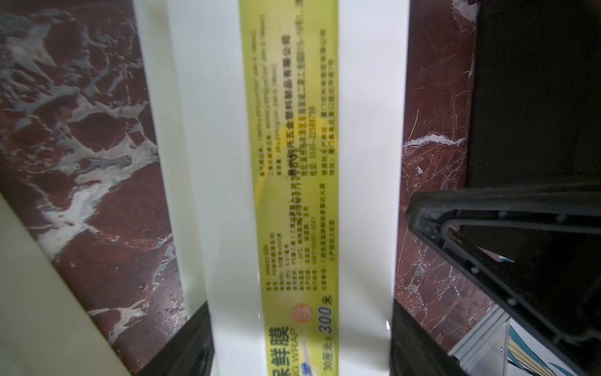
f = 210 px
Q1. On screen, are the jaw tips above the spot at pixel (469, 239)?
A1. No.

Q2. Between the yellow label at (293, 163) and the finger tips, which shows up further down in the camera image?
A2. In the camera image, the finger tips appear further down.

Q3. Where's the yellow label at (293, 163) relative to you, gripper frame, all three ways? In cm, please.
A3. The fingertips will meet the yellow label at (293, 163) after a gripper-frame move of 0.2 centimetres to the left, 6.3 centimetres up and 0.4 centimetres forward.

